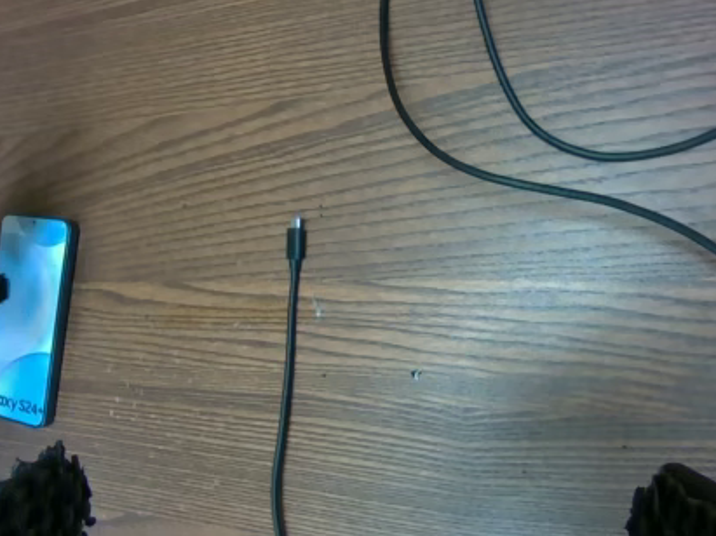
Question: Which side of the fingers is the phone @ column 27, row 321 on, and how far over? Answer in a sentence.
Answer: The lateral move that lines the hand up with the phone @ column 27, row 321 is 10.5 in to the left.

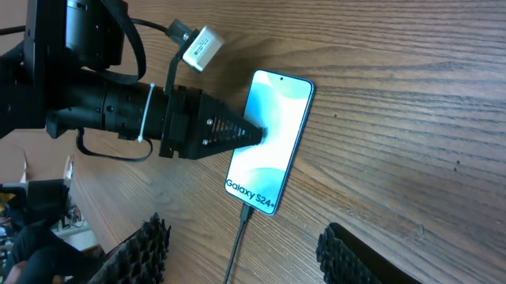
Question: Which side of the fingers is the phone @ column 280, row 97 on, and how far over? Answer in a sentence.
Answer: The lateral move that lines the hand up with the phone @ column 280, row 97 is 1.2 in to the right.

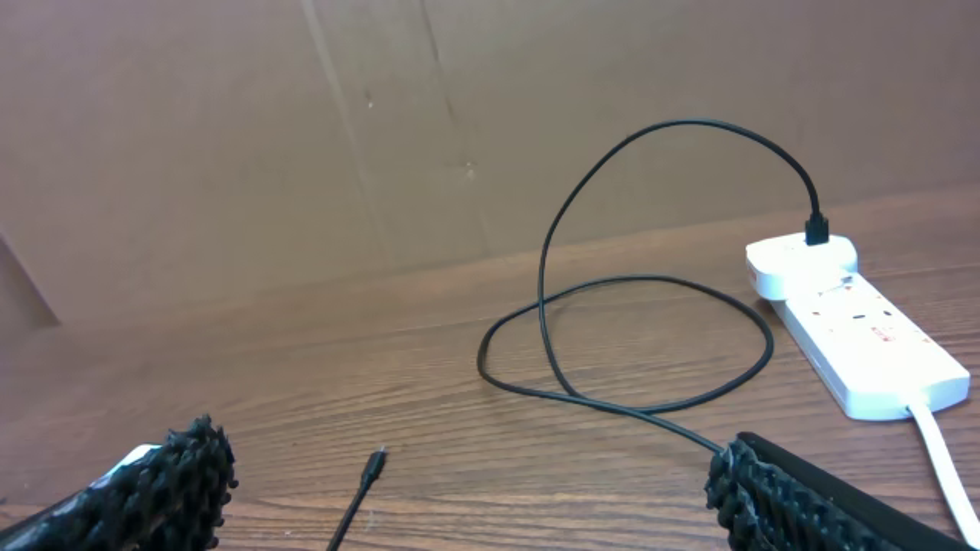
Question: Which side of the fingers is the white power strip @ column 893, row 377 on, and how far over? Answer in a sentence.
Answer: The lateral move that lines the hand up with the white power strip @ column 893, row 377 is 9.2 in to the right.

